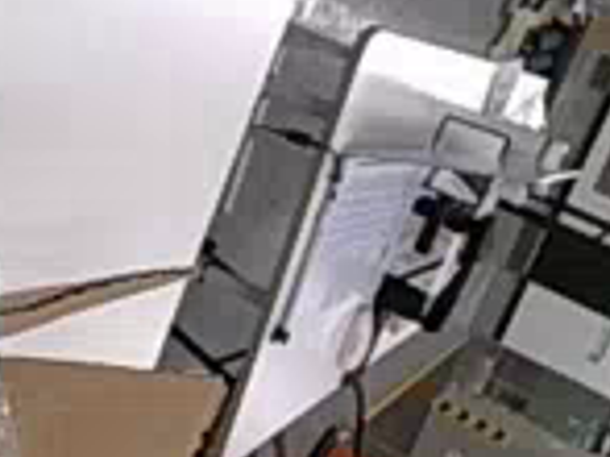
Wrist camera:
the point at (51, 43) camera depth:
38.3 centimetres.
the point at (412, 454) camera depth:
836.2 centimetres.
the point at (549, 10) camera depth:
486.6 centimetres.
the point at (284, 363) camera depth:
121.1 centimetres.
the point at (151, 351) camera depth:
58.1 centimetres.
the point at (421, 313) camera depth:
145.7 centimetres.
